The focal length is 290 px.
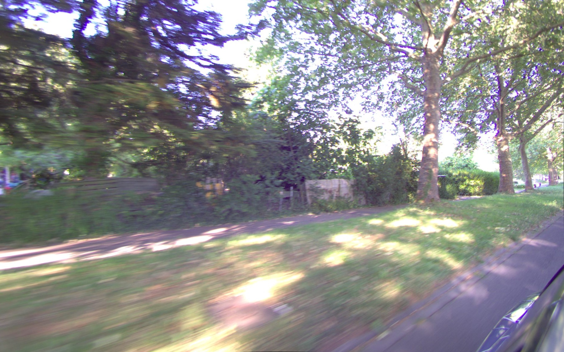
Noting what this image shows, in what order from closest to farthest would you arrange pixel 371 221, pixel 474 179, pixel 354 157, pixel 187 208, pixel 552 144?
pixel 371 221
pixel 187 208
pixel 354 157
pixel 474 179
pixel 552 144

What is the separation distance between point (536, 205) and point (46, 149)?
18.0m

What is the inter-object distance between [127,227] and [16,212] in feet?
9.03

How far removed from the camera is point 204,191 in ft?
37.4

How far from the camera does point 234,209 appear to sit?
457 inches

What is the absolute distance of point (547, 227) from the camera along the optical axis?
27.8 ft

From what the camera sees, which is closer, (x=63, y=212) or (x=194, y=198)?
(x=63, y=212)

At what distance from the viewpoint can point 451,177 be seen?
28372 millimetres

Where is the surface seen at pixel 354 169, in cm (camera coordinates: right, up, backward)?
(525, 21, -2009)

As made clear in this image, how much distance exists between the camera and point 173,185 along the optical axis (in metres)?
10.2

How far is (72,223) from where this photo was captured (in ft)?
27.1

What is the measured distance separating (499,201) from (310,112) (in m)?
10.5

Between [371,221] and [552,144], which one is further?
[552,144]

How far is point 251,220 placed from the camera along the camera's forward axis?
11951mm

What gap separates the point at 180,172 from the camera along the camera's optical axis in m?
11.5

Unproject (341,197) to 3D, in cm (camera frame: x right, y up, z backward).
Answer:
(368, -140, -1693)

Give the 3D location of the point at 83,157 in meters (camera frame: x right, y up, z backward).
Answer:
(-6.07, 0.45, -9.10)

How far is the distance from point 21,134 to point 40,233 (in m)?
2.68

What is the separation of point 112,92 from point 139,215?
15.6 ft

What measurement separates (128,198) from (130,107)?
10.1 ft

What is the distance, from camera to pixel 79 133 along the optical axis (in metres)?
6.97

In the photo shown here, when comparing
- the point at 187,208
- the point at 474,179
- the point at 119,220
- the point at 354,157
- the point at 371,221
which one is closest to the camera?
the point at 371,221

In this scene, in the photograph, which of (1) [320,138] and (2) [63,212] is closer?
(2) [63,212]
